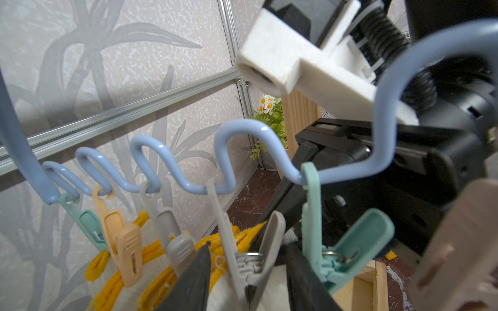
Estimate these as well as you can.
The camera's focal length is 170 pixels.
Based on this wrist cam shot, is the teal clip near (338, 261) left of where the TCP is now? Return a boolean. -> False
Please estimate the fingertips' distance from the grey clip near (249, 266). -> Distance is 0.006 metres.
